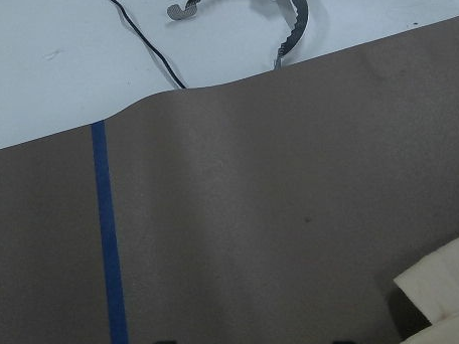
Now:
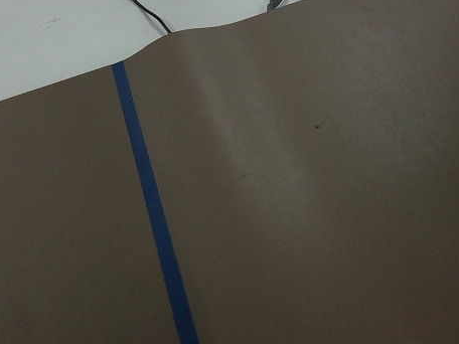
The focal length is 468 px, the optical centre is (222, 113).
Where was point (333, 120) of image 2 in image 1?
[326, 214]
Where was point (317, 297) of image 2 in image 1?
out of view
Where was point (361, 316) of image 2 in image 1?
out of view
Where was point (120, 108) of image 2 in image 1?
[93, 177]
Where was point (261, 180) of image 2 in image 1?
[235, 284]
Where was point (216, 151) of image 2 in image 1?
[190, 241]
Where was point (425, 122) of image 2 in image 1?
[433, 228]
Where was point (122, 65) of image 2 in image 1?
[102, 126]
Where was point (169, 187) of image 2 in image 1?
[133, 281]
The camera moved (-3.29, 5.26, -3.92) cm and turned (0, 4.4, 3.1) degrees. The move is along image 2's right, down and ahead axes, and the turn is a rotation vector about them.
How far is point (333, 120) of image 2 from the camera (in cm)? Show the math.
In image 1: (326, 214)
Lens distortion: small
Corrected for the turn = (326, 214) rotated by (0, -4.4, -3.1) degrees = (294, 208)
Shift in y = 208 - 120 = 88 px
Pixels from centre = 208 - 113 = 95 px
Depth = (focal length × move down - pixels from centre × move ahead) / shift = (468 × 5.26 - 95 × (-3.92)) / 88 = (2461.68 - (-372.4)) / 88 = 2834.08 / 88 = 32.2 cm
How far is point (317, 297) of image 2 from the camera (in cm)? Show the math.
In image 1: out of view, so can't triangulate
Depth ≈ 26.0 cm
